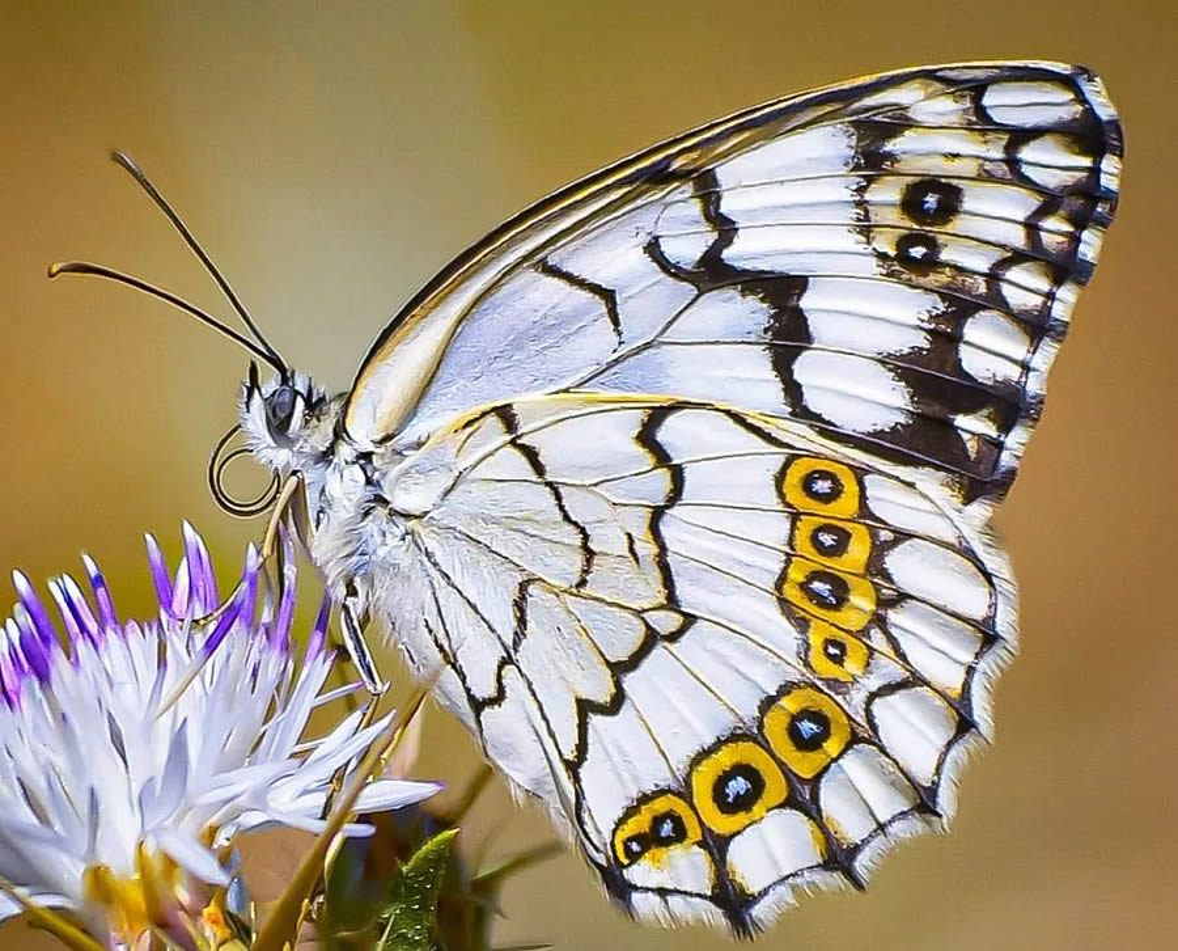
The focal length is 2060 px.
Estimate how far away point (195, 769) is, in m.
0.056
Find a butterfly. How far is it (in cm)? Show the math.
Pixel: (725, 472)
Edge pixels: (505, 770), (1024, 63)
Apparent size = sqrt((1024 - 505)^2 + (770 - 63)^2) = 877 px
Real size: about 2.7 cm
Depth = focal length * real size / apparent size = 2060 * 2.7 / 877 = 6.3 cm
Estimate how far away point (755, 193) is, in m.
0.064
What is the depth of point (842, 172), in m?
0.064
